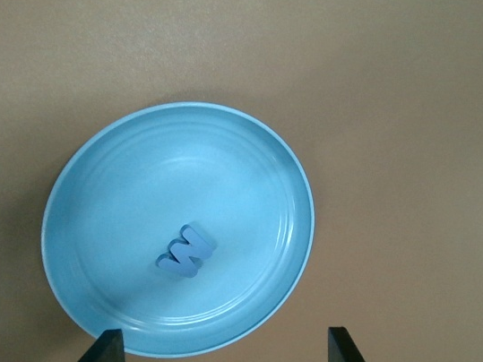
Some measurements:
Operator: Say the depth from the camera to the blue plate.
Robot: 27.0 cm
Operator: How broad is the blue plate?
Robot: 19.5 cm
